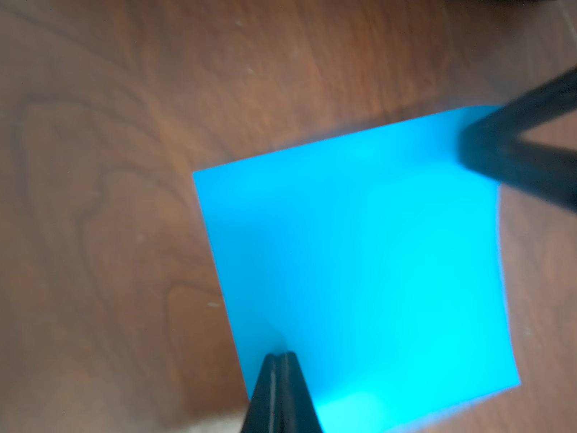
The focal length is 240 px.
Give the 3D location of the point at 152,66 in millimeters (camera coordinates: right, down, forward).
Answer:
(-48, -49, 85)

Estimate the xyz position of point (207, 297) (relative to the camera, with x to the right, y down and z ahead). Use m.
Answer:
(-0.031, 0.028, 0.089)

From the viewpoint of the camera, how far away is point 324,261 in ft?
0.319

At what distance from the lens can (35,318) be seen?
0.261 ft

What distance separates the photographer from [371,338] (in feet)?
0.331

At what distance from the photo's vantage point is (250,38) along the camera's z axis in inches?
3.58

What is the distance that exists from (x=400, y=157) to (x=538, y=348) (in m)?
0.113

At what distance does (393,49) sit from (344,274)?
0.088 meters

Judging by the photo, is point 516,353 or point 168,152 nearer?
point 168,152

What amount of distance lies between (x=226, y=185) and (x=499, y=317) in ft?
0.439

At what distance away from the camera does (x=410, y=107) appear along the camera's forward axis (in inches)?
4.06

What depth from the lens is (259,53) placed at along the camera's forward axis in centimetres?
9.2

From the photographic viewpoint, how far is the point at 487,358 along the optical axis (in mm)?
112

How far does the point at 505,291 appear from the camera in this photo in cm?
11.4

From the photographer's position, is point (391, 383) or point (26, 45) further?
point (391, 383)

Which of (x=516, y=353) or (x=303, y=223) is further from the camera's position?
(x=516, y=353)

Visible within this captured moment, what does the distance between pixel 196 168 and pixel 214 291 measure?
43 millimetres

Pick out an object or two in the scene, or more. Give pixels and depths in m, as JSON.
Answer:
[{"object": "square paper", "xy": [352, 262], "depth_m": 0.099}]
